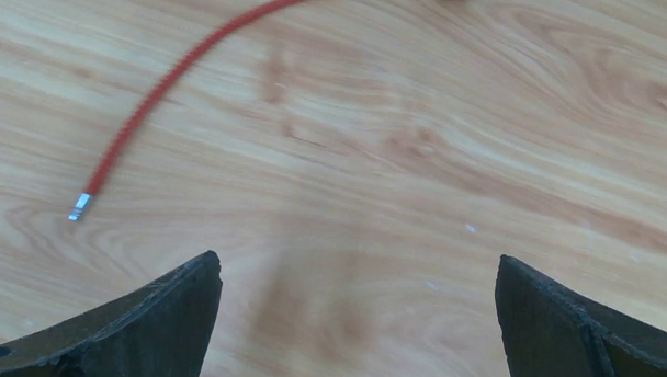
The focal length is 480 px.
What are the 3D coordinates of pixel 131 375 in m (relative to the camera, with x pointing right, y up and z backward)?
(-0.039, -0.036, -0.093)

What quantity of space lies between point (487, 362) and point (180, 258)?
0.571 feet

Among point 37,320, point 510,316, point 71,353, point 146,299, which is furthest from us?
point 37,320

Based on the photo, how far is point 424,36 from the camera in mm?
288

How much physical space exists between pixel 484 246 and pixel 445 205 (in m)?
0.03

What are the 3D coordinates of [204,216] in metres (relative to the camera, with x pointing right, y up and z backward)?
(-0.068, -0.015, -0.255)

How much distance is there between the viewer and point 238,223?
0.840ft

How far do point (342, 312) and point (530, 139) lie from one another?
15.2cm

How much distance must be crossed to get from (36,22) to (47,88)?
0.126ft

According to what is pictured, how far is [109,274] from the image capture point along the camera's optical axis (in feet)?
0.81

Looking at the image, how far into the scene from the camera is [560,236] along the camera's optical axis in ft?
0.88

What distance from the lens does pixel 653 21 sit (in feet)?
1.00

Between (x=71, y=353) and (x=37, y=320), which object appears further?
(x=37, y=320)

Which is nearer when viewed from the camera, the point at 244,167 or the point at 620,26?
the point at 244,167

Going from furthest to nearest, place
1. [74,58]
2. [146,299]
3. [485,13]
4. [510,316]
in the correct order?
[485,13]
[74,58]
[510,316]
[146,299]

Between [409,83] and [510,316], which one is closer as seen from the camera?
[510,316]

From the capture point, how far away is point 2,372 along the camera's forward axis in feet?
0.20

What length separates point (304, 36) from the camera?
0.28 metres

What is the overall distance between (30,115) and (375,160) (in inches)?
7.28

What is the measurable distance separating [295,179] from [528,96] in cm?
15.0

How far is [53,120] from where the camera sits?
0.26 m

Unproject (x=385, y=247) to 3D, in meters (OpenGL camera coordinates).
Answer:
(0.029, -0.033, -0.260)

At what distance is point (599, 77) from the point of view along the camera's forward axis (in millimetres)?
293
